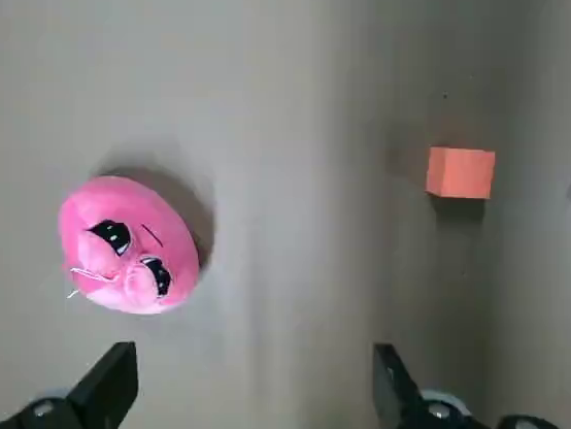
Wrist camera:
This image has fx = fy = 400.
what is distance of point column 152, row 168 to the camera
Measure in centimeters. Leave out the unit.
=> 55.8
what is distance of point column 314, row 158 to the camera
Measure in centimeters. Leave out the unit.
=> 56.1
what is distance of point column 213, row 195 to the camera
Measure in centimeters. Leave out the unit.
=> 56.9
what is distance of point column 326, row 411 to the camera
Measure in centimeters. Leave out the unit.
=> 64.6
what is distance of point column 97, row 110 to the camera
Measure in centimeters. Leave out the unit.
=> 54.1
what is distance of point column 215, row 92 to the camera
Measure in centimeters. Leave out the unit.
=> 54.1
